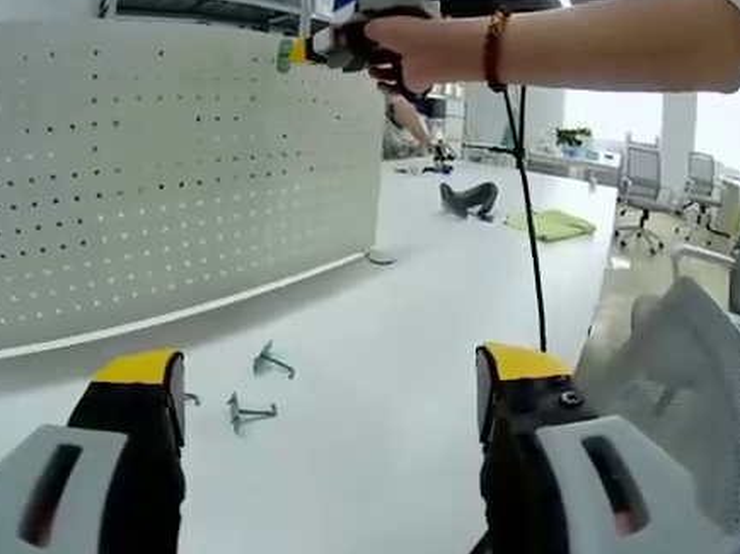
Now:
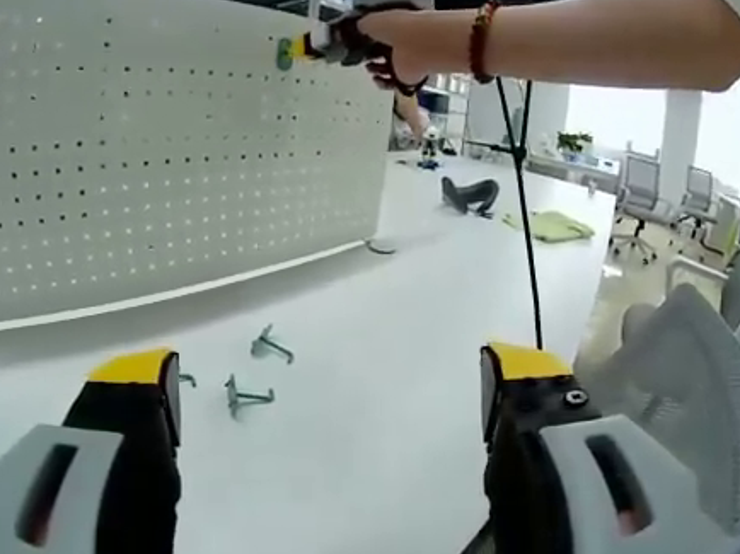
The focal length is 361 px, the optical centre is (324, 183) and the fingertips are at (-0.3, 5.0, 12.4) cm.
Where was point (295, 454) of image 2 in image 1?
[297, 465]
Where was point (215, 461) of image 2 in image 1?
[220, 473]
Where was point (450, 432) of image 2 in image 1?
[450, 438]
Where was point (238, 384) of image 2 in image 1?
[241, 401]
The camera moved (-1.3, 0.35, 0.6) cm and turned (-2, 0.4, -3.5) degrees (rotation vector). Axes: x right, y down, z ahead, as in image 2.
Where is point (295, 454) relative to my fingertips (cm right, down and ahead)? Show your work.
Same point in image 1: (297, 465)
Lens distortion: too large to triangulate
Depth by eye ≈ 22.6 cm
Right of the camera ≈ -2.3 cm
Down from the camera ≈ 21.4 cm
Offset = (right, down, depth) − fingertips = (-2.3, 21.4, 22.6) − (-0.3, 5.0, 12.4) = (-2.0, 16.4, 10.2) cm
If I closed now, would that point be between the fingertips? no
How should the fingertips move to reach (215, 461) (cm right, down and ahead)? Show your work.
Same point in image 1: (220, 473)
Lens distortion: too large to triangulate
Depth by eye ≈ 20.7 cm
Right of the camera ≈ -8.3 cm
Down from the camera ≈ 21.3 cm
Offset = (right, down, depth) − fingertips = (-8.3, 21.3, 20.7) − (-0.3, 5.0, 12.4) = (-8.0, 16.3, 8.3) cm
If I closed now, would that point be between the fingertips? no
